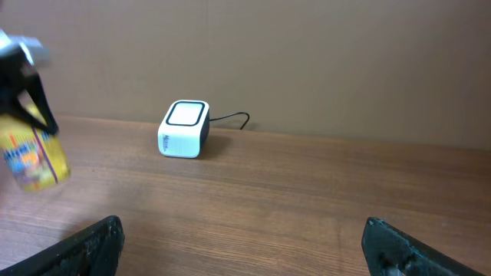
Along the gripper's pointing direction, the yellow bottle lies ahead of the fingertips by 19 cm.
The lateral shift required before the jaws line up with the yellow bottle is 26 cm to the left.
